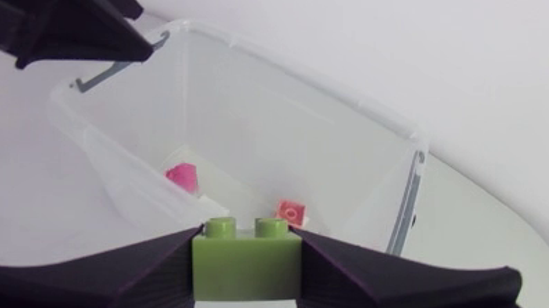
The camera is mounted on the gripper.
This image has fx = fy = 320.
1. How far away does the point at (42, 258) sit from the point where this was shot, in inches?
about 10.6 inches
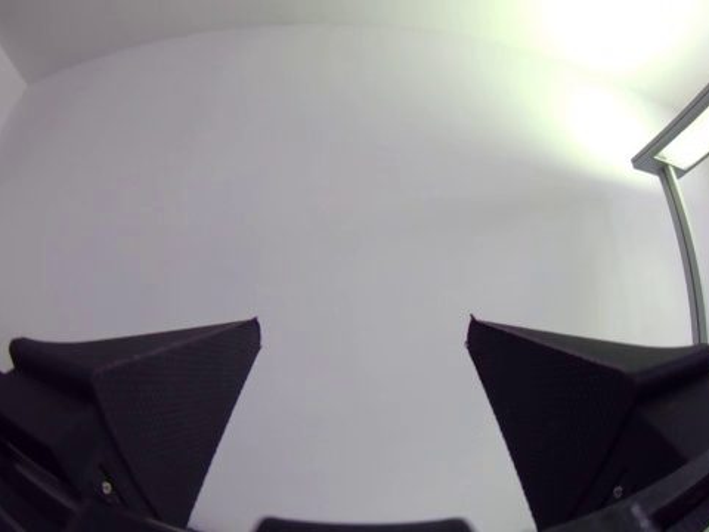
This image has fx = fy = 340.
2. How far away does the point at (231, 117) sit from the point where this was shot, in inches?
about 41.2 inches
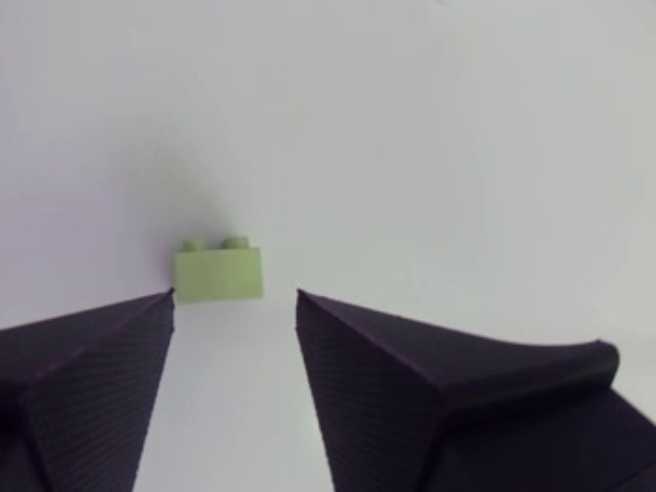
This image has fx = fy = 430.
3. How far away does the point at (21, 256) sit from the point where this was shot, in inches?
about 5.8 inches
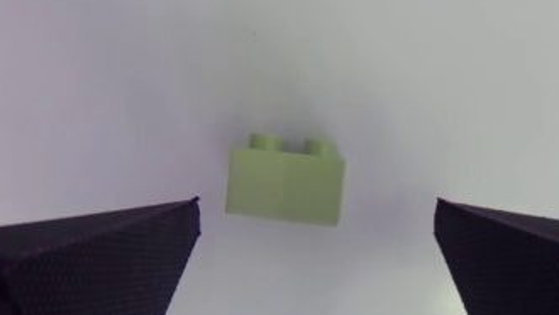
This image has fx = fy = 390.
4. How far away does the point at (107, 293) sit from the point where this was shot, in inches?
about 2.7 inches
